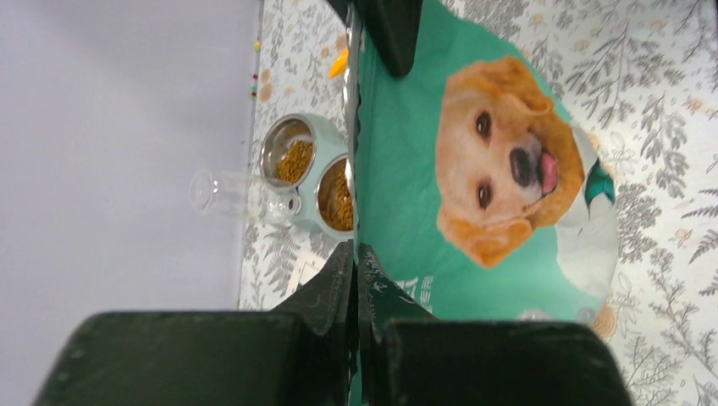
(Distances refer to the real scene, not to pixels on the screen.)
the spot at <548, 298>–the spot at <366, 261> distance:
158 millimeters
the spot at <303, 43>–the spot at <389, 156> distance:
634 millimeters
the spot at <85, 50>–the spot at <234, 303> distance:
496 millimeters
the spot at <144, 272> depth:
594 millimeters
nearer item, the spot at <85, 50> vs the spot at <234, 303>:
the spot at <85, 50>
the spot at <548, 298> distance to camera:
223 millimeters
the spot at <389, 156> depth:
159 millimeters
